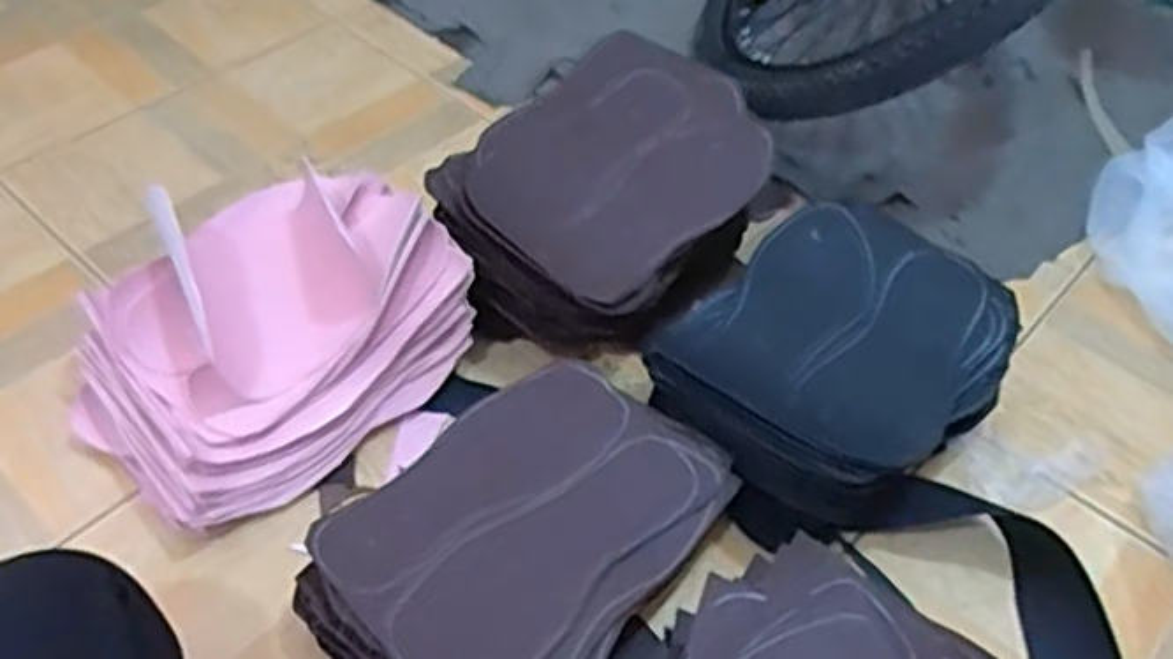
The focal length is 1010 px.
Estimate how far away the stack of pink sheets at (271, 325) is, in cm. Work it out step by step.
Opposite edges: (93, 448), (449, 233)
Physical span ≈ 32.1 cm
Span in pixels = √((449 − 93)² + (448 − 233)²) = 416 px
Depth = focal length × physical span / span in pixels = 1010 × 32.1 / 416 = 77.9 cm
